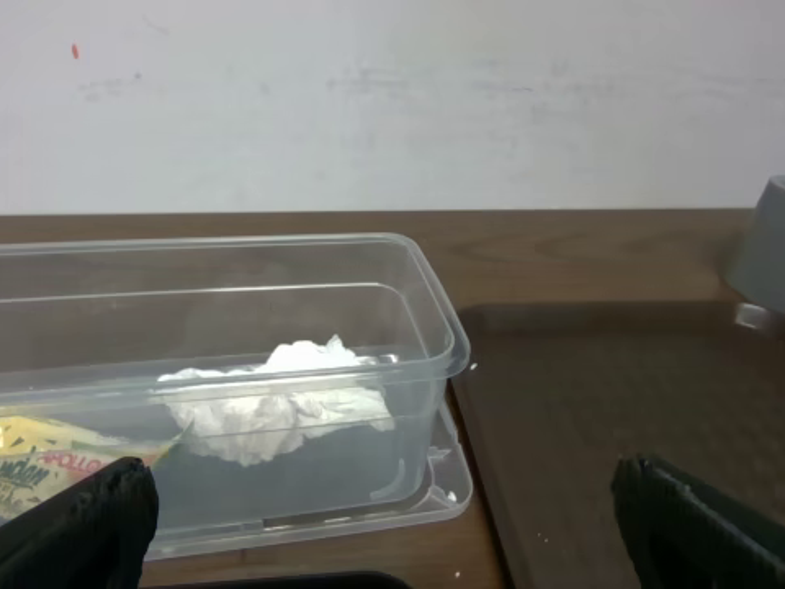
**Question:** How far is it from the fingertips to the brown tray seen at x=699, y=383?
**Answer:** 362mm from the fingertips.

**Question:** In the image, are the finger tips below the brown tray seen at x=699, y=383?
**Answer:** Yes.

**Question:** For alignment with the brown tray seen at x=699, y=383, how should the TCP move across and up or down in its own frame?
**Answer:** It's 226mm right and 150mm down.

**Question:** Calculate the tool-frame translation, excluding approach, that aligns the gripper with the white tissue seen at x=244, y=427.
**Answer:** Move 59mm left and 80mm down.

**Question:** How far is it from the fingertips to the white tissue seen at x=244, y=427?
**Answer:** 148mm from the fingertips.

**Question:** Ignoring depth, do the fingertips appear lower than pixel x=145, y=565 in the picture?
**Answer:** No.

